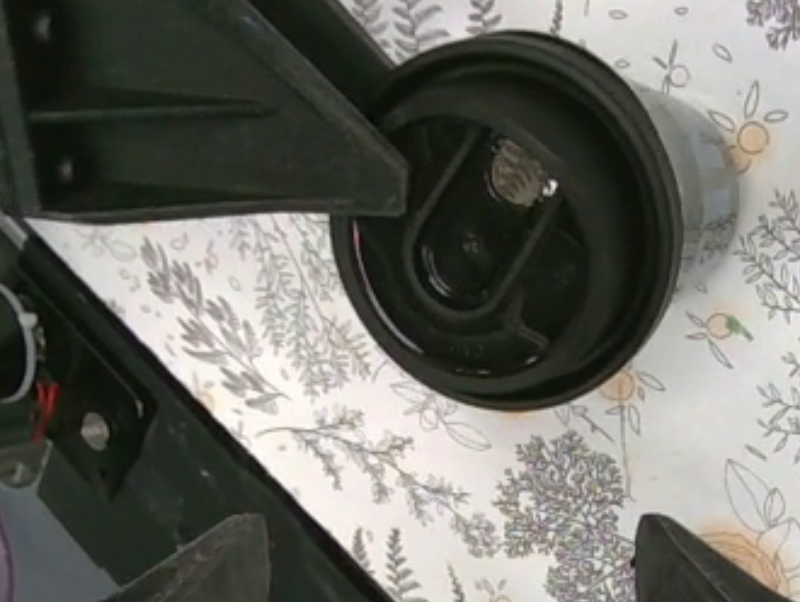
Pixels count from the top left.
From the tips of the fingers, how far forward along the approach axis is the black lid at [517, 285]?
A) 9.0 centimetres
B) 19.0 centimetres
C) 39.7 centimetres
Answer: A
Is the black lid at [517, 285] on the gripper's right or left side?
A) right
B) left
Answer: A
